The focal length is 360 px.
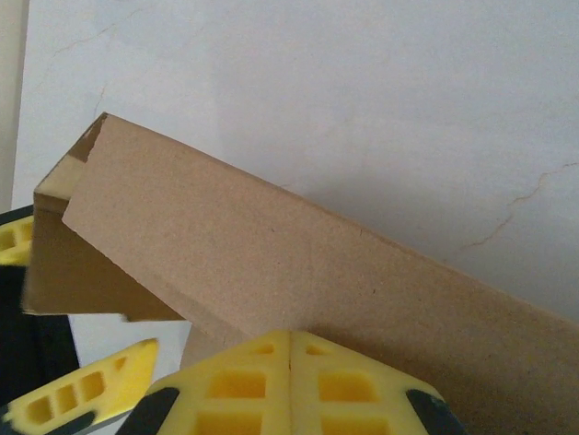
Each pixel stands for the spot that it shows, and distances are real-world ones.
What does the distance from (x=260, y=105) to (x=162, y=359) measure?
26.6 centimetres

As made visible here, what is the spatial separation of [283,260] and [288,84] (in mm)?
211

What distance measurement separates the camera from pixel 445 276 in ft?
0.274

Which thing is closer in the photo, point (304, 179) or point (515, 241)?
point (515, 241)

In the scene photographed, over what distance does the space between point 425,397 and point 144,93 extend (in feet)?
1.268

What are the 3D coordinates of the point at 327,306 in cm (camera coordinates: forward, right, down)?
(9.5, 1.0, 2.3)

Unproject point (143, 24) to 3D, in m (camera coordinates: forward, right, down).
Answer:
(0.369, -0.151, -0.199)

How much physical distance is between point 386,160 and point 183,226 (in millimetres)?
162

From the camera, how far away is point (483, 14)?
21.0 centimetres

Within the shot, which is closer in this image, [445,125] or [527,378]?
[527,378]

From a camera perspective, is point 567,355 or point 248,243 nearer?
point 567,355

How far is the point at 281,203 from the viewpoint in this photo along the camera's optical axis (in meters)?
0.105

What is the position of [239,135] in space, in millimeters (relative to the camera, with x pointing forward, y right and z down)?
(305, -42, -69)

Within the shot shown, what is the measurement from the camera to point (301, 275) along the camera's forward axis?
9.9cm

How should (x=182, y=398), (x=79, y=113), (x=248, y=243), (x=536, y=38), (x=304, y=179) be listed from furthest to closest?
(x=79, y=113)
(x=304, y=179)
(x=536, y=38)
(x=248, y=243)
(x=182, y=398)

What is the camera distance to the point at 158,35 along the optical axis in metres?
0.357

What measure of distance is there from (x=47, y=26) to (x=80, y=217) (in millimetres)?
479

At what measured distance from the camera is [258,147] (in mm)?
295

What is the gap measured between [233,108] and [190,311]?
9.08 inches

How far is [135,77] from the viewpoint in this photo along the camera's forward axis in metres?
0.376

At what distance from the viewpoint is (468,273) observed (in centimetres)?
21.6

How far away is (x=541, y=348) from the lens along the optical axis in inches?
2.98

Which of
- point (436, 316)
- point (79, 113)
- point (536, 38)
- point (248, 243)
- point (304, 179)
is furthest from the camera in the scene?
point (79, 113)
